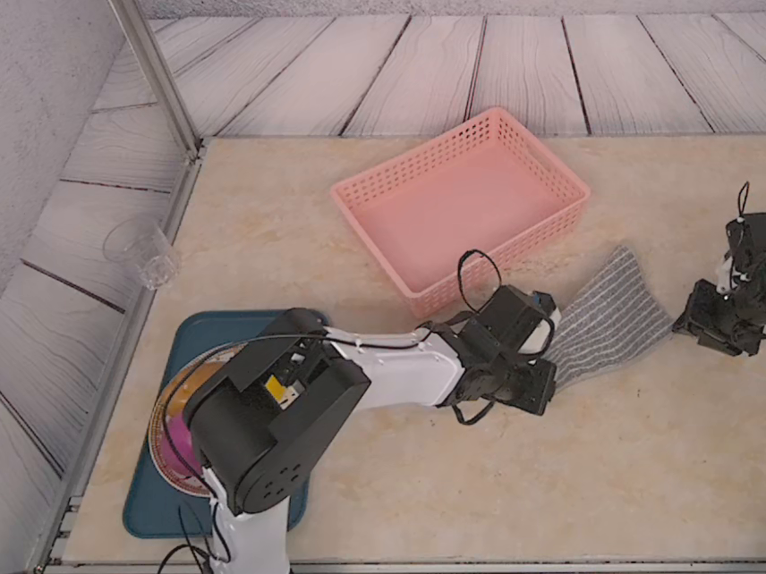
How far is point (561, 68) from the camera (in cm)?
115.7
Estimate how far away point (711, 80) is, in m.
1.178
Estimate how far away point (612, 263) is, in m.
0.982
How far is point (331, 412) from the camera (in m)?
0.489
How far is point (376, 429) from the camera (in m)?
0.888
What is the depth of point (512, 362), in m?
0.805
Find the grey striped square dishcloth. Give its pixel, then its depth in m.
(613, 312), 0.930 m
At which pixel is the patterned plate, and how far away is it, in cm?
(171, 447), 51.2 cm
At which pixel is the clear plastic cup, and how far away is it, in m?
(138, 246), 1.043 m
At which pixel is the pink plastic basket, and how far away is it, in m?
(486, 186), 1.138 m
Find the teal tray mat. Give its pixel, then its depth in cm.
(299, 496), 82.7 cm
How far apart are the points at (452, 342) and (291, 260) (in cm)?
46.0
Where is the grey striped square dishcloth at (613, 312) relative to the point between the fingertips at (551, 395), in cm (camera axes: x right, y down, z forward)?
8.7, -11.0, 1.6
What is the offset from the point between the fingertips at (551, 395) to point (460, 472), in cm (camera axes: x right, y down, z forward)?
-12.2, 7.9, -5.9
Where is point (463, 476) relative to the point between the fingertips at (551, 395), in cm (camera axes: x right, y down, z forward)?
-11.8, 8.2, -6.5
